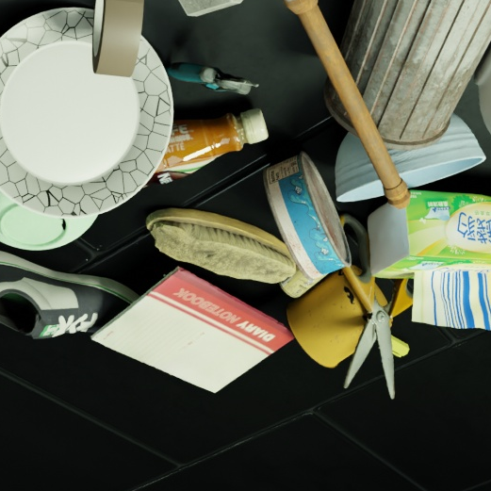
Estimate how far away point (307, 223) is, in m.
0.883
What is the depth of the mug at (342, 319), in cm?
108.5
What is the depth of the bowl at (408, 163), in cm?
86.7
